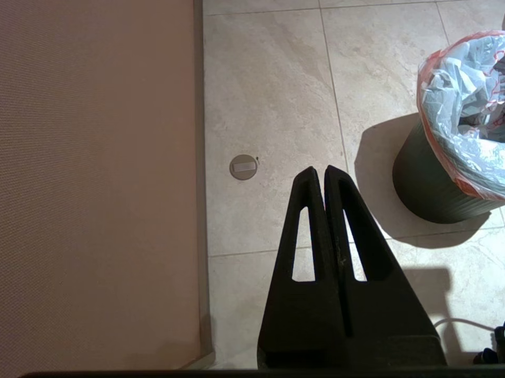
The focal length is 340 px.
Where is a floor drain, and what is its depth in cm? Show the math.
Position in the image: (244, 164)
Edge pixels: (230, 167), (256, 167)
Apparent size = 256 − 230 = 26 px
Actual size ≈ 5.7 cm
Depth = focal length × actual size / apparent size = 340 × 5.7 / 26 = 74.5 cm
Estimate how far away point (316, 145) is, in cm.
75.8
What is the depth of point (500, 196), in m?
0.416
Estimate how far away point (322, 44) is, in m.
0.873
